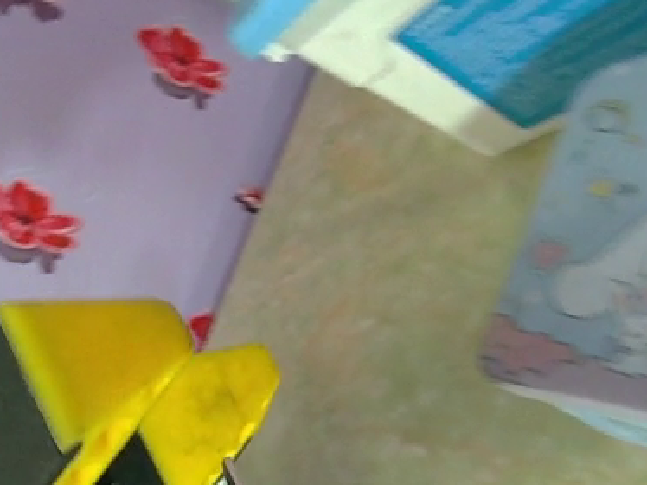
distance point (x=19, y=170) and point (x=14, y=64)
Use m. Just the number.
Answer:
0.119
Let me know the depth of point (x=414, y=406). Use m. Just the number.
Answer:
0.386
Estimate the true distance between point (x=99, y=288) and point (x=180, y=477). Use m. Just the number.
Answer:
0.566
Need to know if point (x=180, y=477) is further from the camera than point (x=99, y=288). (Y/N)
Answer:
N
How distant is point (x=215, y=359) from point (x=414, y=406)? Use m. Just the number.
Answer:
0.184
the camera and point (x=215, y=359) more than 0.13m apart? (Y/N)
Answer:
Y
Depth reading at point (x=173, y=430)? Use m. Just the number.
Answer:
0.230
